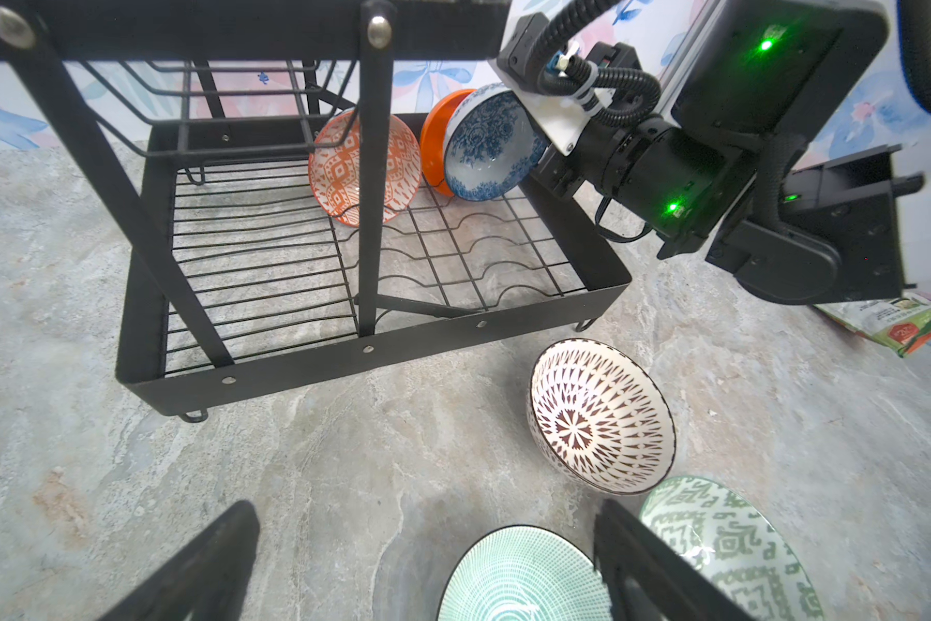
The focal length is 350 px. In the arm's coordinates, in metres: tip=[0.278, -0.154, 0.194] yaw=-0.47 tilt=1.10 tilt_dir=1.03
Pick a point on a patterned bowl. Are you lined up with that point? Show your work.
Patterned bowl: at (598, 410)
Spot straight below the gripper: (387, 563)
Offset right in the picture ≈ 0.179 m
Offset up in the picture ≈ 0.104 m
Picture right, in the arm's axes = (cos(yaw), sin(yaw)) = (cos(-0.47), sin(-0.47)) = (0.892, -0.453)
Picture up, in the arm's axes = (-sin(yaw), cos(yaw)) = (0.453, 0.892)
Move = offset right * picture right + offset up * picture up = 0.179 * (0.892, -0.453) + 0.104 * (0.453, 0.892) = (0.207, 0.012) m
Target = tip + move = (0.278, -0.154) + (0.207, 0.012) = (0.485, -0.142) m
Length of the move = sqrt(0.207^2 + 0.012^2) = 0.207 m
Lined up (within 0.02 m)? 0.207 >= 0.02, so no
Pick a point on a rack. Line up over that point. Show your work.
Rack: at (270, 298)
Spot straight below the gripper: (387, 563)
Offset right in the picture ≈ -0.125 m
Offset up in the picture ≈ 0.200 m
Picture right, in the arm's axes = (cos(yaw), sin(yaw)) = (cos(-0.47), sin(-0.47)) = (0.892, -0.453)
Picture up, in the arm's axes = (-sin(yaw), cos(yaw)) = (0.453, 0.892)
Move = offset right * picture right + offset up * picture up = -0.125 * (0.892, -0.453) + 0.200 * (0.453, 0.892) = (-0.021, 0.235) m
Target = tip + move = (0.278, -0.154) + (-0.021, 0.235) = (0.257, 0.081) m
Length of the move = sqrt((-0.021)^2 + 0.235^2) = 0.236 m
Already lined up (within 0.02 m)? 0.236 >= 0.02, so no
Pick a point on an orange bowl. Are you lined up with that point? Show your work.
Orange bowl: at (436, 123)
Spot straight below the gripper: (387, 563)
Offset right in the picture ≈ 0.027 m
Offset up in the picture ≈ 0.379 m
Picture right, in the arm's axes = (cos(yaw), sin(yaw)) = (cos(-0.47), sin(-0.47)) = (0.892, -0.453)
Picture up, in the arm's axes = (-sin(yaw), cos(yaw)) = (0.453, 0.892)
Move = offset right * picture right + offset up * picture up = 0.027 * (0.892, -0.453) + 0.379 * (0.453, 0.892) = (0.196, 0.326) m
Target = tip + move = (0.278, -0.154) + (0.196, 0.326) = (0.474, 0.172) m
Length of the move = sqrt(0.196^2 + 0.326^2) = 0.380 m
Lined up (within 0.02 m)? 0.380 >= 0.02, so no
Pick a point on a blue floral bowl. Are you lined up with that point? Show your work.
Blue floral bowl: at (494, 145)
Spot straight below the gripper: (387, 563)
Offset right in the picture ≈ 0.094 m
Offset up in the picture ≈ 0.362 m
Picture right, in the arm's axes = (cos(yaw), sin(yaw)) = (cos(-0.47), sin(-0.47)) = (0.892, -0.453)
Picture up, in the arm's axes = (-sin(yaw), cos(yaw)) = (0.453, 0.892)
Move = offset right * picture right + offset up * picture up = 0.094 * (0.892, -0.453) + 0.362 * (0.453, 0.892) = (0.248, 0.280) m
Target = tip + move = (0.278, -0.154) + (0.248, 0.280) = (0.526, 0.126) m
Length of the move = sqrt(0.248^2 + 0.280^2) = 0.374 m
Lined up (within 0.02 m)? 0.374 >= 0.02, so no
